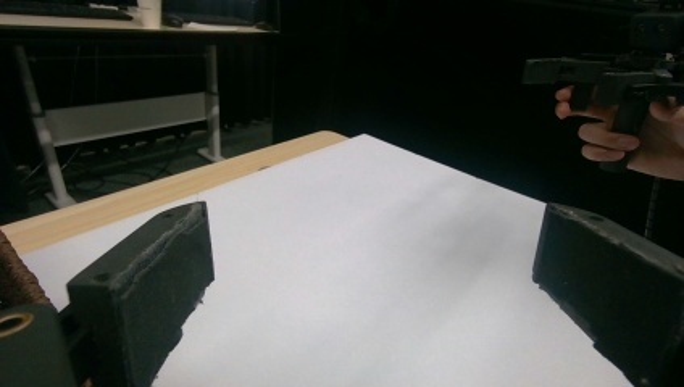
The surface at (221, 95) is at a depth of 231.7 cm.
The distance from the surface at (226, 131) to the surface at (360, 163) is 199.0 cm.
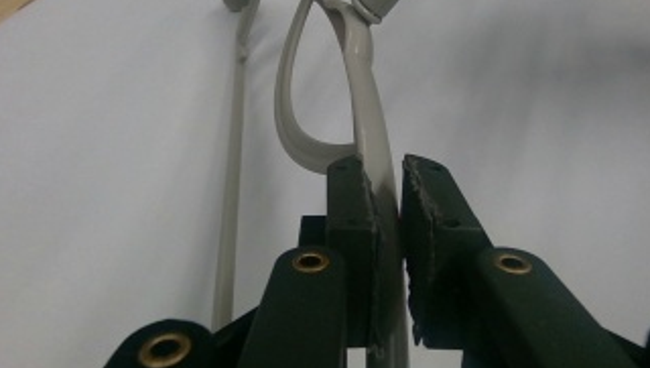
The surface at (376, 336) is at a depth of 8.2 cm.
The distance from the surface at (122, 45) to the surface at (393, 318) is 30.6 cm.
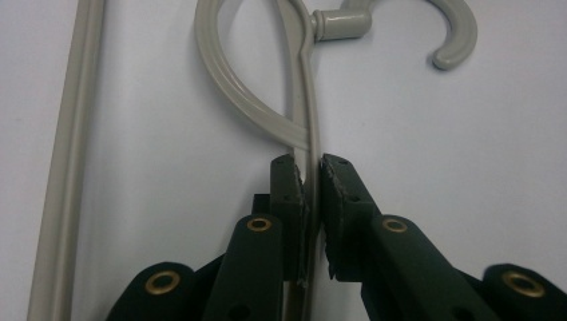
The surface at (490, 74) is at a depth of 13.6 cm.
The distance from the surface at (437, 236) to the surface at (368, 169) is 3.5 cm.
